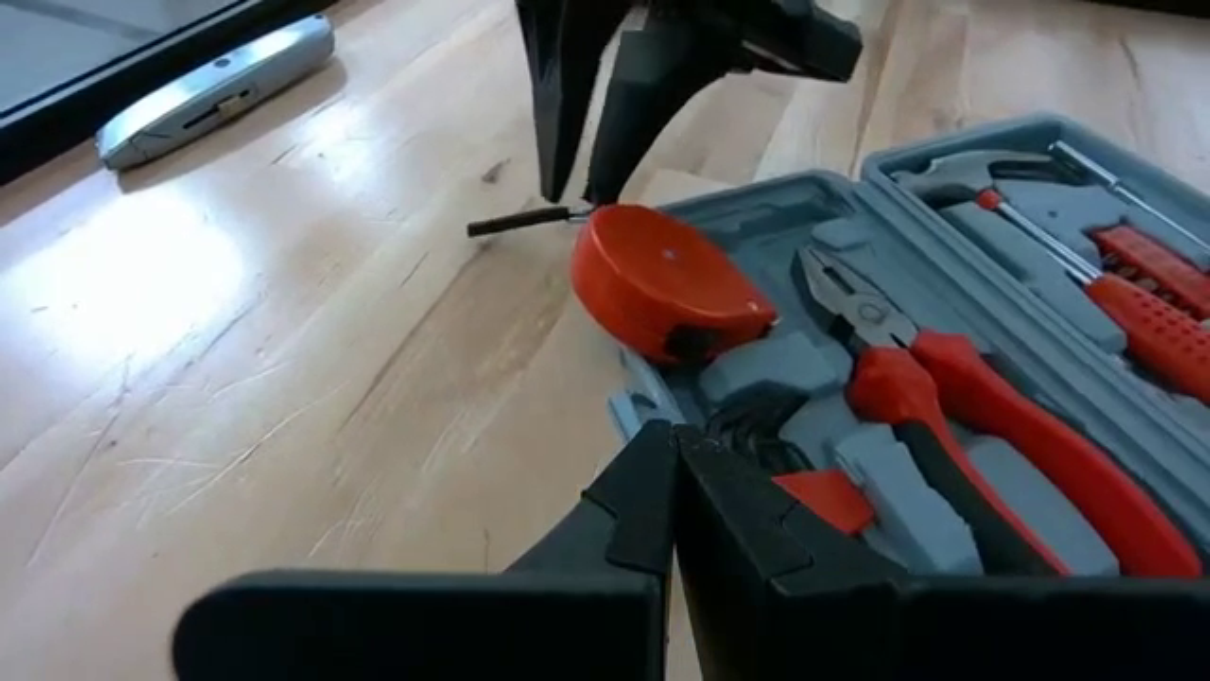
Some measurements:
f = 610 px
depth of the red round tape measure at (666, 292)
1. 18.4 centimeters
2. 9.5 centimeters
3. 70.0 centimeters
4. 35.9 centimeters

1.

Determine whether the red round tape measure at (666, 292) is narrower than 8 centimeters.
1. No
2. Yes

2.

